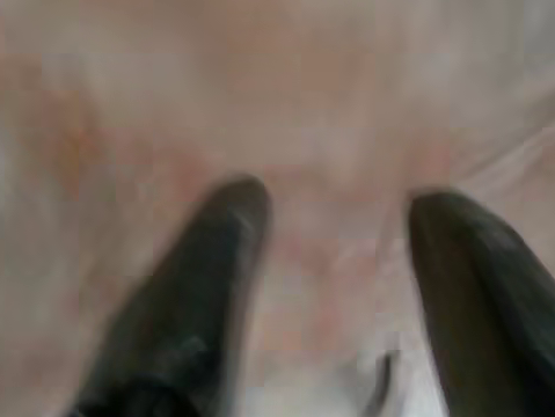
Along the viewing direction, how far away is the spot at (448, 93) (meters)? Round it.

Around 0.19 meters.

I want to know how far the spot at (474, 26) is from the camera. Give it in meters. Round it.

Around 0.16 meters.

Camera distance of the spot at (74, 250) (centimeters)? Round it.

Around 22 centimeters.

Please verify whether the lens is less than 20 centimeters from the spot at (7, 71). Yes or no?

Yes.

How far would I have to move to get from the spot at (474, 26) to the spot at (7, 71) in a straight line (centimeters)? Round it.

Around 16 centimeters.

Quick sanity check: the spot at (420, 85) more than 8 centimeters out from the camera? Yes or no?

Yes.

